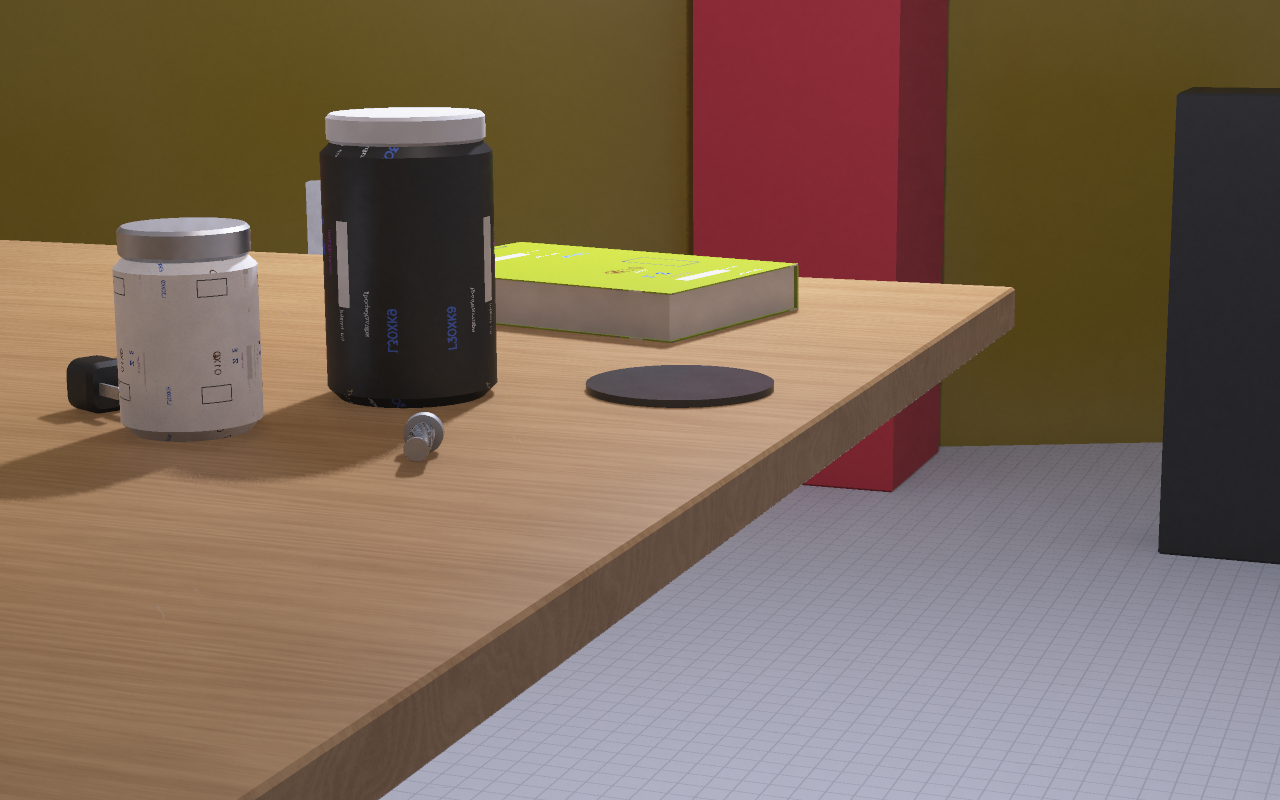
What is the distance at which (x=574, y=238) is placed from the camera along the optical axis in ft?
13.06

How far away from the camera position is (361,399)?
3.695ft

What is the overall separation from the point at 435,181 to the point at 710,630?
193.7 cm

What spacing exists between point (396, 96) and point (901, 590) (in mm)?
1377

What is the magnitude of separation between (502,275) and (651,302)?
4.70 inches

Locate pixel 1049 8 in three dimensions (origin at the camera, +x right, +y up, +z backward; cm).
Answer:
(74.1, 70.8, -395.1)

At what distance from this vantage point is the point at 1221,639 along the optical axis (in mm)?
2924

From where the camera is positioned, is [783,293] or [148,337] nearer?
[148,337]

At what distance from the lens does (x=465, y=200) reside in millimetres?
1112

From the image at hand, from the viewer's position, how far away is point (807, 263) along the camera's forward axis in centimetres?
372.2

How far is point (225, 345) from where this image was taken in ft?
3.42

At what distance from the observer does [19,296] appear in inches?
59.76

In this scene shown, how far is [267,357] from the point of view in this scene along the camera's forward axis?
1274 mm

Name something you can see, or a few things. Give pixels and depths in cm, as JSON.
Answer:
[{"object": "coaster", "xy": [680, 386], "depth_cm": 115.7}, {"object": "book", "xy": [636, 291], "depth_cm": 132.0}]

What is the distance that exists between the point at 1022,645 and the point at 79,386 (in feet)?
6.52

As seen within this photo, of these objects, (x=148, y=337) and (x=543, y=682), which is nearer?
(x=148, y=337)

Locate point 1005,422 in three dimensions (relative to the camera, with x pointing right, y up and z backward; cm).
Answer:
(68.6, -4.2, -409.7)

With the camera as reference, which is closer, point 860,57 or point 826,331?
point 826,331
